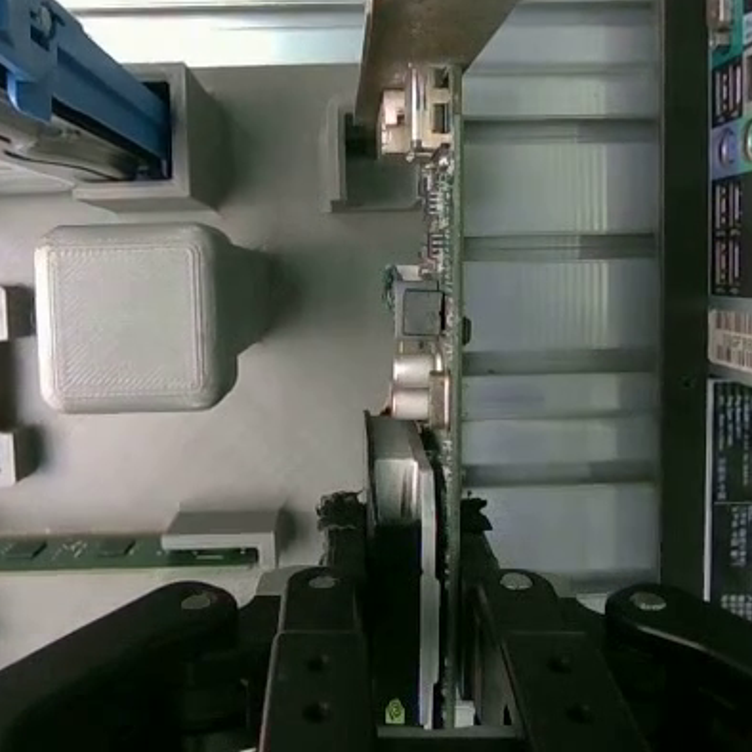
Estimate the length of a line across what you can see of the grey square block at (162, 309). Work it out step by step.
True size ≈ 2.9 cm
Endpoints: (162, 222), (162, 411)
Size in pixels = 411 - 222 = 189 px
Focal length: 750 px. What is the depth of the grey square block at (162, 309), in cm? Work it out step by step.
Distance from the camera = focal length * true size / size in pixels = 750 * 2.9 / 189 = 11.5 cm
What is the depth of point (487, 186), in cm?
25.7
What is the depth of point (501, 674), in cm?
8.8
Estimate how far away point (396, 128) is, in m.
0.149
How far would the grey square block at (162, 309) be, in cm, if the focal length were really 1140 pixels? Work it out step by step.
Distance from the camera = focal length * true size / size in pixels = 1140 * 2.9 / 189 = 17.5 cm
